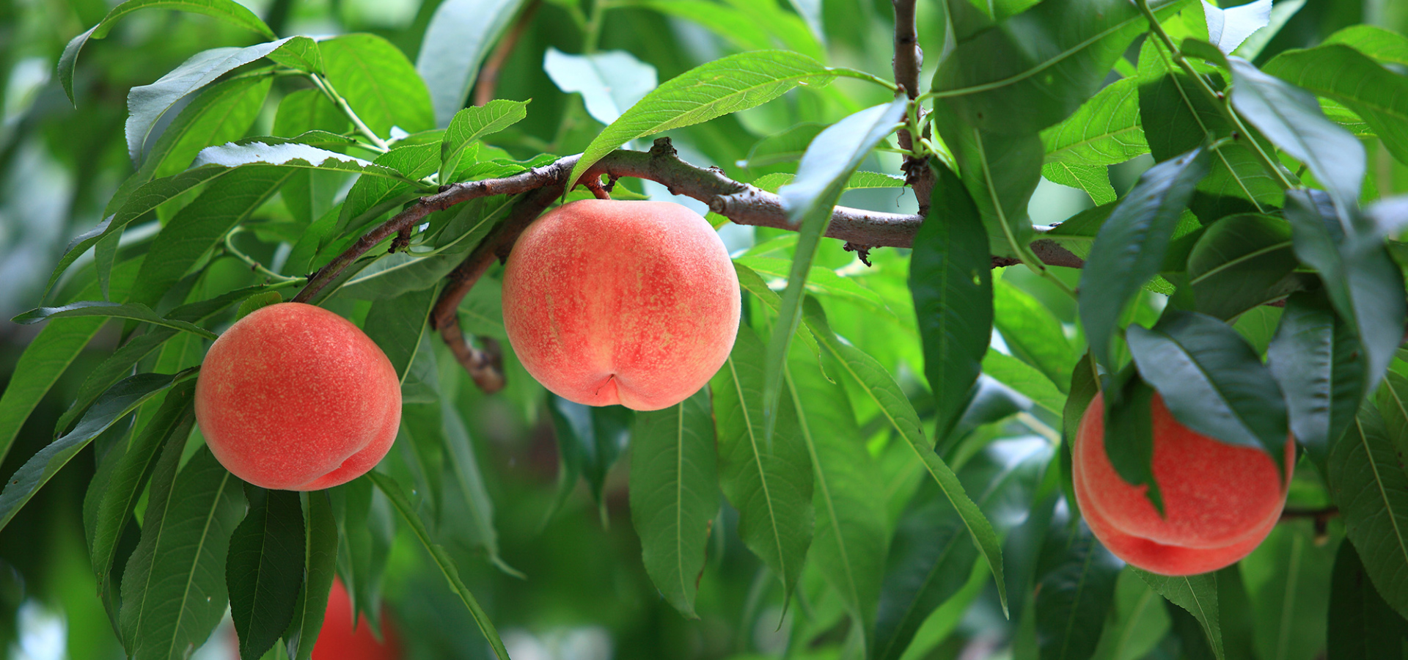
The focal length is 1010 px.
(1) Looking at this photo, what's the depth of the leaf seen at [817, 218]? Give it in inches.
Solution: 11.2 in
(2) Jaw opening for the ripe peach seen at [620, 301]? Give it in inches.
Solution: 2.8 in
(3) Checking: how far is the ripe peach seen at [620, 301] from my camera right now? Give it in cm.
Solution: 34.8 cm
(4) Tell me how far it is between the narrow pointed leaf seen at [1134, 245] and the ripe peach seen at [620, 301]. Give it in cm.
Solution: 16.4 cm
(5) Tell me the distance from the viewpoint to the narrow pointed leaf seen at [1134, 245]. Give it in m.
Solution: 0.285 m
